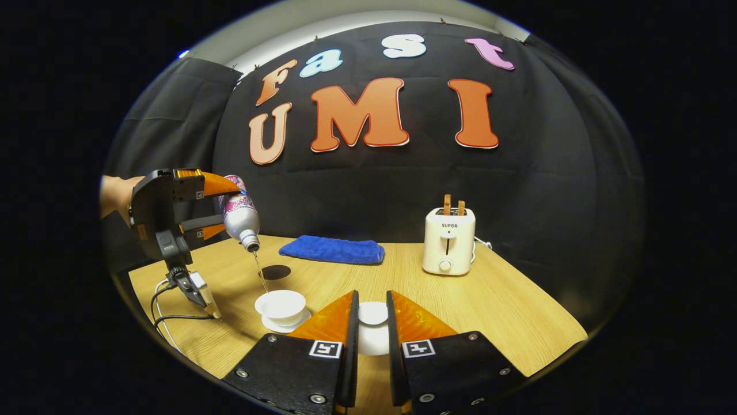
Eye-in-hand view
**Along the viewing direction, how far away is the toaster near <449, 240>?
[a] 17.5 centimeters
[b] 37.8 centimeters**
b

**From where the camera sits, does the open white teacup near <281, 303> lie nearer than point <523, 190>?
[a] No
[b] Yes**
b

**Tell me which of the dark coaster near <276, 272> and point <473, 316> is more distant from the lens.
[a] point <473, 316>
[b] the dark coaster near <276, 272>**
b

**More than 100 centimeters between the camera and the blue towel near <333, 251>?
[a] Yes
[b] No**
b

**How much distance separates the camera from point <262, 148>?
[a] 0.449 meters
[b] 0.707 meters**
b

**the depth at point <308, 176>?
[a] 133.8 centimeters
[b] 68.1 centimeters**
b

